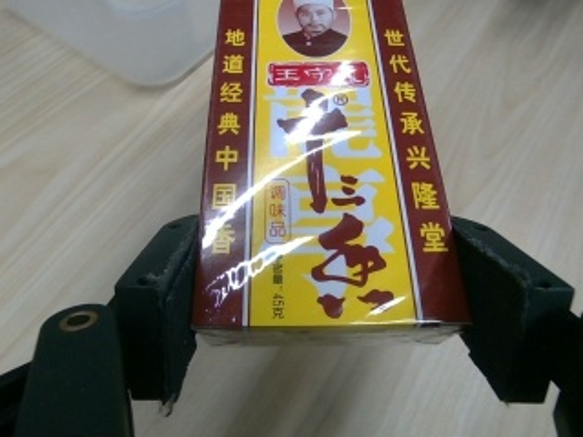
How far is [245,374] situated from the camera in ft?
0.495

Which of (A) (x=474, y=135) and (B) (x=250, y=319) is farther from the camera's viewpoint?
(A) (x=474, y=135)

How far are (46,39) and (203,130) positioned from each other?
112 millimetres

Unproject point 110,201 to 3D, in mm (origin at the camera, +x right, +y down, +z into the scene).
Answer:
(-83, -8, 180)

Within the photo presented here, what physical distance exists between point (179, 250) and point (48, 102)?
17.7 cm

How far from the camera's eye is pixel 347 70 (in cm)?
10.0

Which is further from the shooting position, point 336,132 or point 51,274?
point 51,274

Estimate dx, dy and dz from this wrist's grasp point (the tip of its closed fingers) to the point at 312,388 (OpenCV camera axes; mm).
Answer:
(-1, 57, 37)

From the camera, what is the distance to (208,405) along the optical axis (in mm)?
145

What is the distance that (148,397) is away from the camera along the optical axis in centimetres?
7.0

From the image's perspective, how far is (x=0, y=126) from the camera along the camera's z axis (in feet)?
0.635

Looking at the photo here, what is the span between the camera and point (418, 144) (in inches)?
3.63

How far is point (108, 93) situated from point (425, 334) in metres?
0.200

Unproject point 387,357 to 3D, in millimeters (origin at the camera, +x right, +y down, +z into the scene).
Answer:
(38, 56, 158)

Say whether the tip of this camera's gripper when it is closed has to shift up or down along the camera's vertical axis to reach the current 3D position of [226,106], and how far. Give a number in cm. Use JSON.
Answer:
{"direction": "up", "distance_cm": 3.5}

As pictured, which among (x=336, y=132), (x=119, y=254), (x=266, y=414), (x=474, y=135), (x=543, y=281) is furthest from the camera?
(x=474, y=135)

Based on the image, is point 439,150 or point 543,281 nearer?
point 543,281

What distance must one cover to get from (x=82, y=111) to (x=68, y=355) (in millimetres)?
180

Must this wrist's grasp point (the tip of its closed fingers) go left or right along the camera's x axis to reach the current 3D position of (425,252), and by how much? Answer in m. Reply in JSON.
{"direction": "right", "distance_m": 0.019}

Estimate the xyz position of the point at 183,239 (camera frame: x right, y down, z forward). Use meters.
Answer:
(-0.022, 0.004, 0.081)

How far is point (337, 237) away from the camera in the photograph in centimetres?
8.3

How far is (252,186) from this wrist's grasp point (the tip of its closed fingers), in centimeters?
3.5

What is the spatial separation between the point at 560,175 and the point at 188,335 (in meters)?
0.213

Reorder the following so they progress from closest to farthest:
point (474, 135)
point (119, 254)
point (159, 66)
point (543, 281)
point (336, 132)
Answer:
point (543, 281)
point (336, 132)
point (119, 254)
point (159, 66)
point (474, 135)

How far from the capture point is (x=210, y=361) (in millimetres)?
152

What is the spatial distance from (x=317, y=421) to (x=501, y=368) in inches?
3.61

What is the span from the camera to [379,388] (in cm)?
15.2
